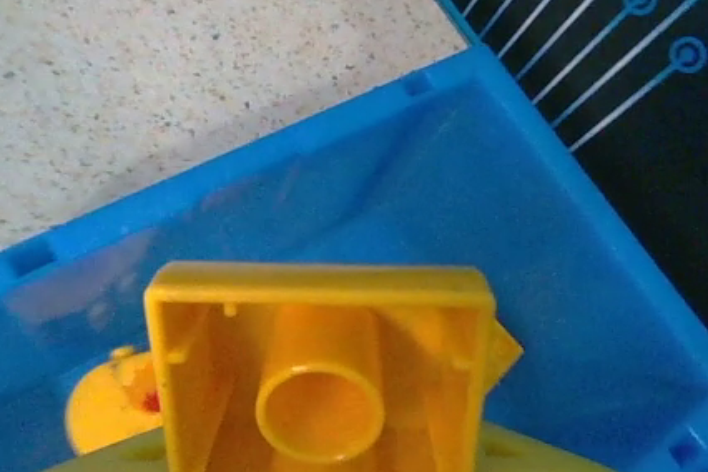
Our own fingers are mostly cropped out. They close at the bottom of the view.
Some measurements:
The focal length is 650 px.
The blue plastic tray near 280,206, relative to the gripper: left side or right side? Left.
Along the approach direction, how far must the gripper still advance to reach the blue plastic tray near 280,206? 145 mm.
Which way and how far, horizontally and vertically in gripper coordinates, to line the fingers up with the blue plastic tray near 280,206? Left: 15 mm, down: 31 mm.
